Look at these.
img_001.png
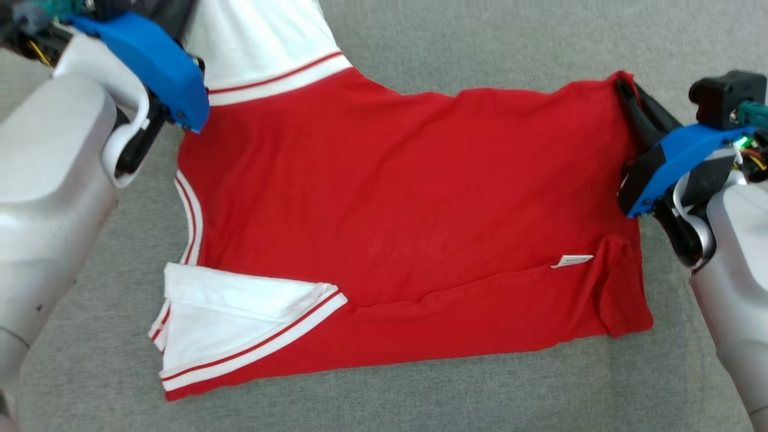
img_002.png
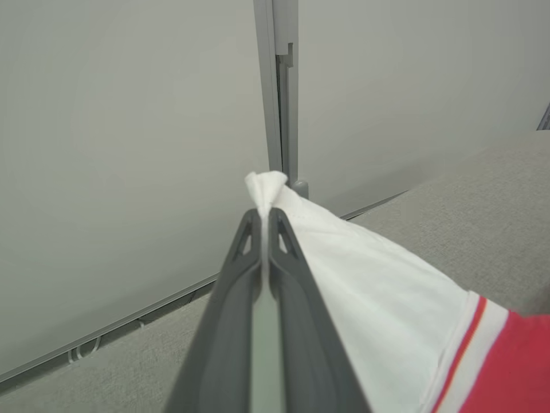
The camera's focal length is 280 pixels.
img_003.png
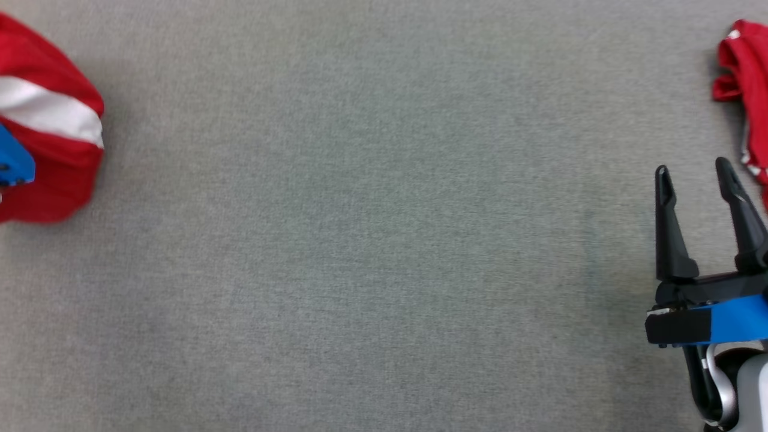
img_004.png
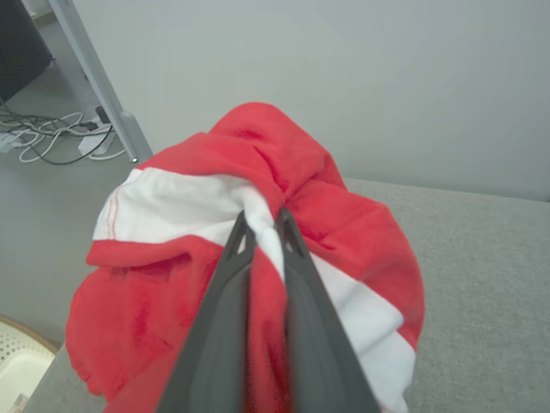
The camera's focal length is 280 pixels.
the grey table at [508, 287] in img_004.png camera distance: 205 millimeters
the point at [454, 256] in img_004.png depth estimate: 228 millimeters
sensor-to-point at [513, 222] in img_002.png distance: 309 millimeters
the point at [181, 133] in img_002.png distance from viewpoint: 399 millimeters
